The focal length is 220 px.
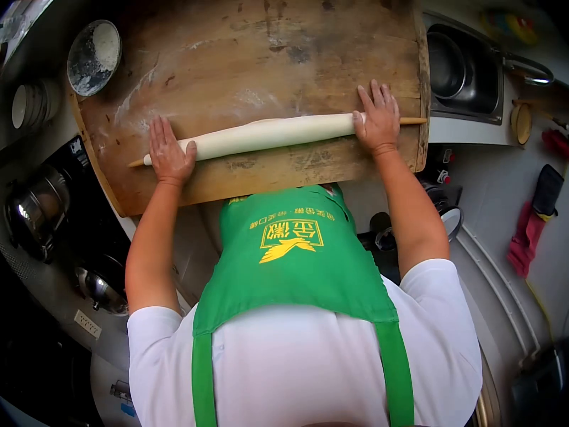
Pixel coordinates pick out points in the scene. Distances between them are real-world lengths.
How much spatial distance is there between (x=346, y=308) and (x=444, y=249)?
218mm

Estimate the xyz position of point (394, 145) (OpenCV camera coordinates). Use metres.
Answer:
(0.254, -0.154, 0.440)

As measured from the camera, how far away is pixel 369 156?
20.34 inches

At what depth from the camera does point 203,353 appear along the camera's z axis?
187 mm

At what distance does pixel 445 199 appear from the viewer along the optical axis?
43.22 inches

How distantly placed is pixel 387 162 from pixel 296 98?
239 millimetres

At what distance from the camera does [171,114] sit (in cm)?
42.9

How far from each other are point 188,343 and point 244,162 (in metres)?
0.420

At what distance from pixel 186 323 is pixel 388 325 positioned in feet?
0.774

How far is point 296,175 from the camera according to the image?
1.791 feet

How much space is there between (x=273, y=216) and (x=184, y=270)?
2.791ft

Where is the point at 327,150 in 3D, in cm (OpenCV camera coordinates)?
(10.6, -15.4, 51.3)

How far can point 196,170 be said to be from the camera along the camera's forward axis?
1.694 feet

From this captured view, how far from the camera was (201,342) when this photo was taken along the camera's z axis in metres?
0.198

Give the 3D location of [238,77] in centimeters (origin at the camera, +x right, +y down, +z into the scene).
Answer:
(-9.6, -29.1, 39.8)

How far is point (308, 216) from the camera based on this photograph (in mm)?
367

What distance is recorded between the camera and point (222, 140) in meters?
0.442
